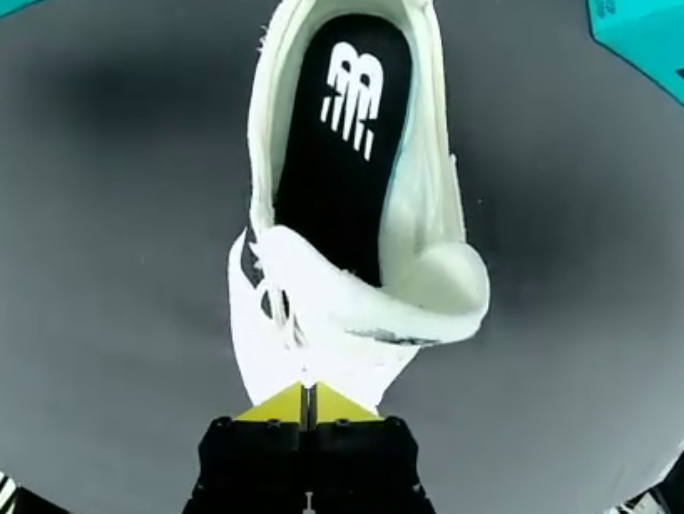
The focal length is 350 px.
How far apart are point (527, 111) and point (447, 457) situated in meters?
0.307

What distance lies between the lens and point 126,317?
23.2cm

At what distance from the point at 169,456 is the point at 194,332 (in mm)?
153

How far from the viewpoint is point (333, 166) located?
0.185 meters

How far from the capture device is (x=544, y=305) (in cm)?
25.4

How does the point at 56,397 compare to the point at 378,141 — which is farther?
the point at 56,397

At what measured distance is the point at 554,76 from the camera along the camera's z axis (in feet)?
0.681

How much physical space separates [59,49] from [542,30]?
0.378 metres

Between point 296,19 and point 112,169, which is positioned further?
point 112,169

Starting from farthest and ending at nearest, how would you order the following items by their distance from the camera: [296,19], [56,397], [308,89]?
1. [56,397]
2. [308,89]
3. [296,19]

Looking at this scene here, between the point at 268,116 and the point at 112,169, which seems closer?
the point at 268,116

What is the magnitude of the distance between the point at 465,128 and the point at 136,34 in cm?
23.9

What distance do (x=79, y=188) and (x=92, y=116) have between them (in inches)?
2.17

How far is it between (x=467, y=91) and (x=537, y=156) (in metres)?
0.071

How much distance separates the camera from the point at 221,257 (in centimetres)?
22.6

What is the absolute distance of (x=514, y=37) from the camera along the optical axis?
19.9 cm

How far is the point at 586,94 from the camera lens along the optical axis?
21.2cm

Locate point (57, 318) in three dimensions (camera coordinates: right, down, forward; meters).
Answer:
(-0.245, 0.055, 0.229)

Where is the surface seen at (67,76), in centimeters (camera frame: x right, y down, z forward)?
(-20.5, -13.9, 18.0)

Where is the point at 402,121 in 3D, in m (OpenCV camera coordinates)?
(0.032, -0.069, 0.170)

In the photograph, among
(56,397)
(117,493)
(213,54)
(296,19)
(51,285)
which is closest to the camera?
(296,19)

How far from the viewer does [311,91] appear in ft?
0.554

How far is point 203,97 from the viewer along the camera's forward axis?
198 mm
